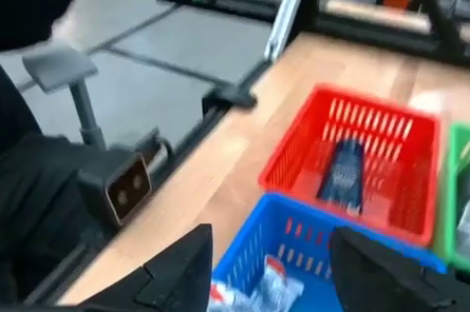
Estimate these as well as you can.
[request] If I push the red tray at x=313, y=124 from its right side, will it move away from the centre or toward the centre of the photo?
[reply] Toward the centre
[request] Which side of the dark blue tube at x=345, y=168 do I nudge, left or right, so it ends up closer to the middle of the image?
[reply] Right
